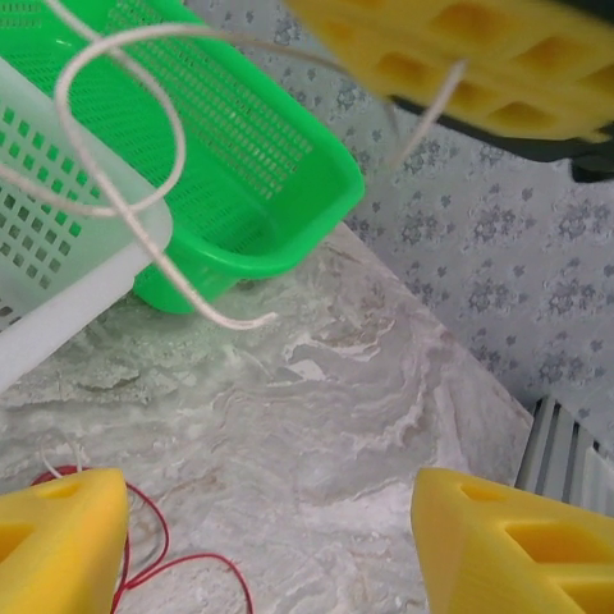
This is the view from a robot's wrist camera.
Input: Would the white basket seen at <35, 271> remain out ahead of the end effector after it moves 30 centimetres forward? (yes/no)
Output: No
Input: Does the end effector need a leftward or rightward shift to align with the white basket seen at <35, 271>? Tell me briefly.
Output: The white basket seen at <35, 271>? left.
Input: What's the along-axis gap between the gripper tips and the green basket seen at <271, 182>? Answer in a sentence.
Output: The green basket seen at <271, 182> is 43.0 centimetres ahead.
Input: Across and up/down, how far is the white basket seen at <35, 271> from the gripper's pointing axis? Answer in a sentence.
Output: Aligning the claw with the white basket seen at <35, 271> in the tool frame takes 14.1 centimetres to the left and 3.9 centimetres down.
